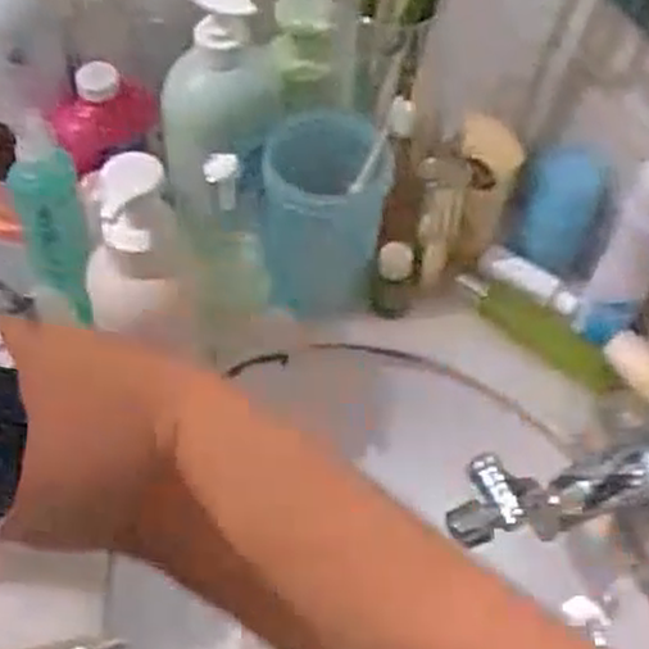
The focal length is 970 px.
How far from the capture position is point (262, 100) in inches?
26.64

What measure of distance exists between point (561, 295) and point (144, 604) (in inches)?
14.86

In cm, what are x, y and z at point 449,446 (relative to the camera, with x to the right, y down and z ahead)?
(9.4, 9.2, 74.3)

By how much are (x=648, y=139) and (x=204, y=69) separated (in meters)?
0.303

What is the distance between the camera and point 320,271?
0.728 m

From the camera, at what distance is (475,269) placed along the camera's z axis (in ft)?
2.457

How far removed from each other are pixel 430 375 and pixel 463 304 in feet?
0.196

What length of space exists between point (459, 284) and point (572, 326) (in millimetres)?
90

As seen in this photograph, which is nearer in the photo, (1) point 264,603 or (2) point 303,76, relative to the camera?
(1) point 264,603

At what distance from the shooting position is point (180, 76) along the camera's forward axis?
681 mm

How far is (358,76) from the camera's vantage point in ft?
2.371

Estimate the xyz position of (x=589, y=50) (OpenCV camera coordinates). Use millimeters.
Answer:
(182, -189, 668)

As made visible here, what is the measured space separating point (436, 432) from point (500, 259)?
5.49 inches

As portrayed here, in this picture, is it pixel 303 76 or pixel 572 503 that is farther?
pixel 303 76

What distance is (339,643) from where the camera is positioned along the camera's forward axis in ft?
1.179

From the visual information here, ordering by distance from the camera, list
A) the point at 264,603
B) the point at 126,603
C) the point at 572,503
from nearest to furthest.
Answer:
the point at 264,603 → the point at 572,503 → the point at 126,603

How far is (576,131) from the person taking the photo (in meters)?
0.703

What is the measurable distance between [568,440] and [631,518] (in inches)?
3.12

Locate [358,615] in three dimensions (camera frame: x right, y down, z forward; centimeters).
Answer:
(1.2, 10.3, 35.2)

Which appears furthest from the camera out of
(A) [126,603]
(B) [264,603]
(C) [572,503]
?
(A) [126,603]

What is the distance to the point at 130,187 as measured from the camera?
55.0 centimetres

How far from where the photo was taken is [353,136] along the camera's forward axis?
0.658 metres
